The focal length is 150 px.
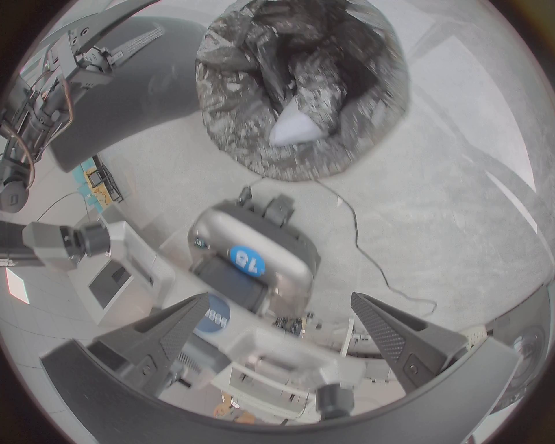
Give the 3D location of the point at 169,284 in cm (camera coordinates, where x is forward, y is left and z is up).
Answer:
(23.4, 20.3, -11.7)

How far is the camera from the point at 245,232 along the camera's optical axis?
33.6 cm

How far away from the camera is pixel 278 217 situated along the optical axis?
40.9 centimetres

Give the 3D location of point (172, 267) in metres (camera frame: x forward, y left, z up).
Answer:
(0.249, 0.204, -0.088)

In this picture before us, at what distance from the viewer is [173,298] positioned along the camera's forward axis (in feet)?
0.73

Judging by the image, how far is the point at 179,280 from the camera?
0.24 metres

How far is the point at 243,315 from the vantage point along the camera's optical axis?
239mm

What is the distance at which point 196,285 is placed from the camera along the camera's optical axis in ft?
0.81

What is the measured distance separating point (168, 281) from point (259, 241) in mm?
205

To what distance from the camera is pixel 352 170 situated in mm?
358

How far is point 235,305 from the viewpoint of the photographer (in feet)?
0.84

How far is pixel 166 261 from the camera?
253 millimetres

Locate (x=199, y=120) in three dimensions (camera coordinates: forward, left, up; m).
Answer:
(0.439, 0.280, 0.370)
